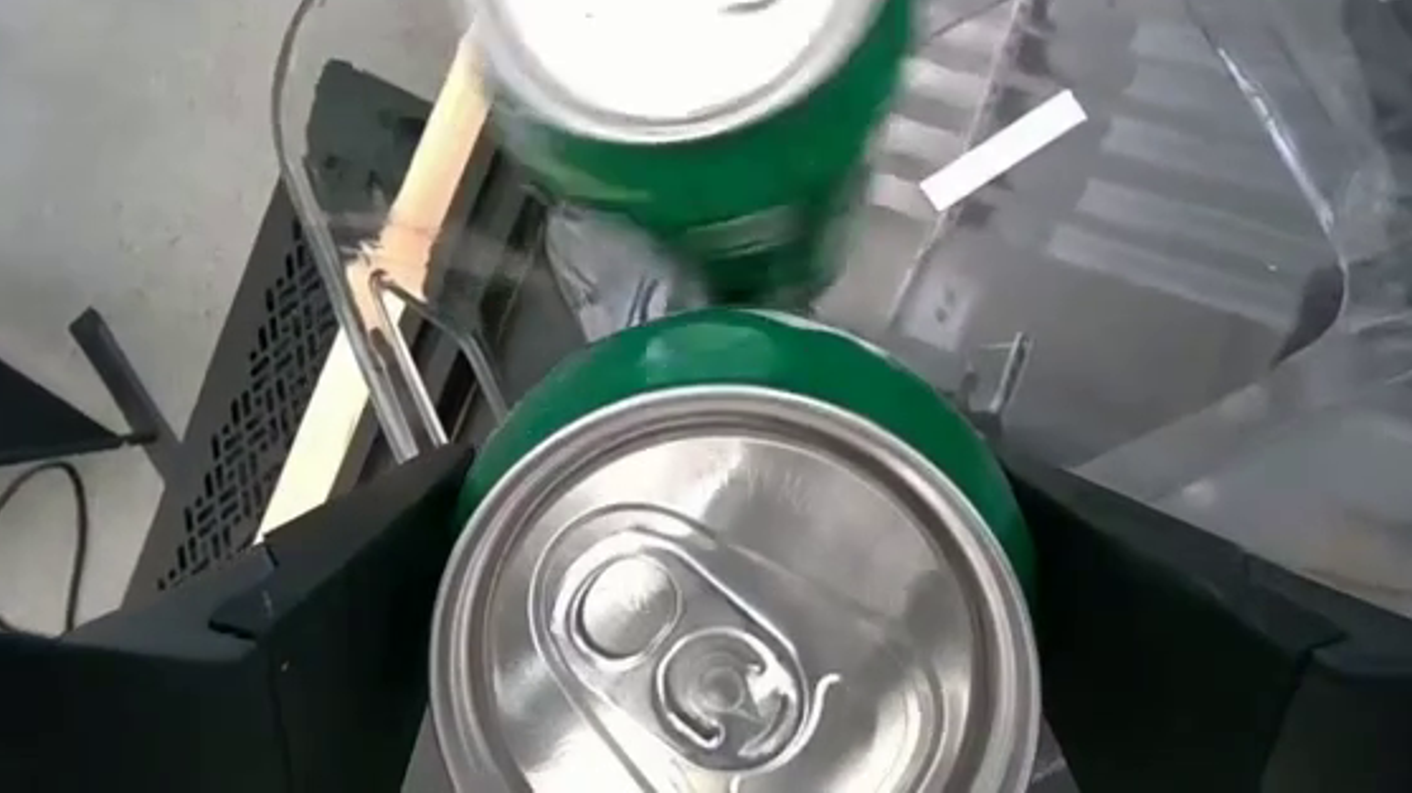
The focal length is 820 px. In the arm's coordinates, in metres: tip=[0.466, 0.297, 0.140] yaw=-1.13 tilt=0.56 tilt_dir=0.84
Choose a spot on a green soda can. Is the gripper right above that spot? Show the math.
Green soda can: at (723, 616)
Spot straight below the gripper: (730, 487)
Offset right in the image ≈ 0.005 m
Offset up in the image ≈ -0.011 m
Image right, in the arm's axes = (cos(yaw), sin(yaw)) = (cos(-1.13), sin(-1.13)) = (0.427, -0.904)
Image up, in the arm's axes = (-sin(yaw), cos(yaw)) = (0.904, 0.427)
Move = offset right × image right + offset up × image up = 0.005 × (0.427, -0.904) + (-0.011) × (0.904, 0.427) = (-0.008, -0.009) m
New position = tip + move = (0.466, 0.297) + (-0.008, -0.009) = (0.458, 0.288) m
Distance to move = √((-0.008)² + (-0.009)²) = 0.012 m
Lined up (within 0.02 m)? 0.012 < 0.02, so yes
